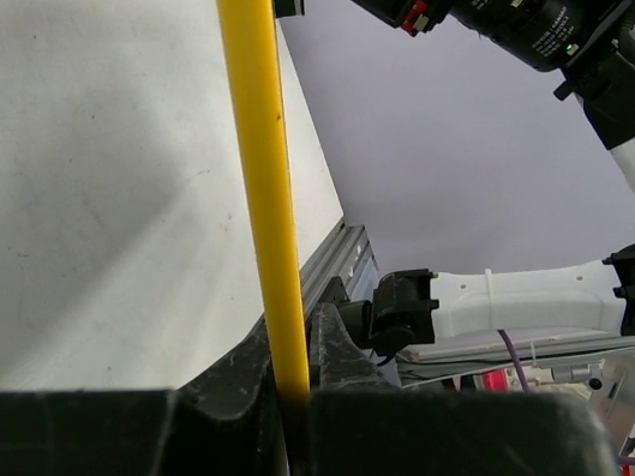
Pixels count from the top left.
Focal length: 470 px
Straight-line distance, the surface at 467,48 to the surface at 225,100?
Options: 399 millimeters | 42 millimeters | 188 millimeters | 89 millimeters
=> 399 millimeters
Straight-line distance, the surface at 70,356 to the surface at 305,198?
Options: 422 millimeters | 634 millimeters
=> 422 millimeters
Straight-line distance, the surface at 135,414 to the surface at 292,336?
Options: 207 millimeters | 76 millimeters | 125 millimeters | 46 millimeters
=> 46 millimeters
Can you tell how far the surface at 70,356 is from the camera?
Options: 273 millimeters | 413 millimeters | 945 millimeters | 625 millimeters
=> 273 millimeters
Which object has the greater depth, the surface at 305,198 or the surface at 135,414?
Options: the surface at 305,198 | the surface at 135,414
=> the surface at 305,198
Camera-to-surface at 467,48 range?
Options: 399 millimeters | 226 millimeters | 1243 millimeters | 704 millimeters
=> 704 millimeters
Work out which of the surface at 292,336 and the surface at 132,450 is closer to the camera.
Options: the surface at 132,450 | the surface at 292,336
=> the surface at 132,450
